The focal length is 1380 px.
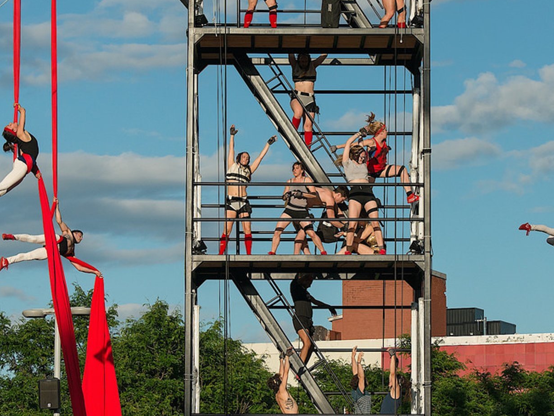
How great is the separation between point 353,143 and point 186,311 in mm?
3845

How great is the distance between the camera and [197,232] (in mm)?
21196

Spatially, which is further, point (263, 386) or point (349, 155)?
point (263, 386)

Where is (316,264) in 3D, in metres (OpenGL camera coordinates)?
(0.61, -0.86, -21.08)

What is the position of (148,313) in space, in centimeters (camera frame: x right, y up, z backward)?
(-565, -464, -6061)

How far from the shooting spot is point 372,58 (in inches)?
900

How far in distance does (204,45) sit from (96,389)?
577 cm

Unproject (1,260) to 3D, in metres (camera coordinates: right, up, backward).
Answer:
(-4.52, -0.87, -22.68)

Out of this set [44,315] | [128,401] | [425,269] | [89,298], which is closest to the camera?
[425,269]

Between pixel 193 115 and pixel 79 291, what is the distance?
1888 inches

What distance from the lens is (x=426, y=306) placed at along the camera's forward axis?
20.7 m

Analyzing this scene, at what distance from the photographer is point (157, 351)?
5969 centimetres

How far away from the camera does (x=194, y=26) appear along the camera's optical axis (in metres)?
21.4

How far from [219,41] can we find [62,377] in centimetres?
4085

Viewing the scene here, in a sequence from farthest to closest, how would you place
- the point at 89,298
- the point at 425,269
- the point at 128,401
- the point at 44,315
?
the point at 89,298 > the point at 128,401 > the point at 44,315 > the point at 425,269

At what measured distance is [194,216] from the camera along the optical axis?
21160mm

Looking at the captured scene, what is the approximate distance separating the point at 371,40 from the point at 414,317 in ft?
14.5

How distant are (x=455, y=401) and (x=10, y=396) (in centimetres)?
2023

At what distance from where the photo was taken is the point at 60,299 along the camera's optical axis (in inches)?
716

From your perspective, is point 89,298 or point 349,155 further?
point 89,298

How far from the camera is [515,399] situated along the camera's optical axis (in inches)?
1907

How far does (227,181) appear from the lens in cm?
2208

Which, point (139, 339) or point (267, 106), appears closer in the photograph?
point (267, 106)
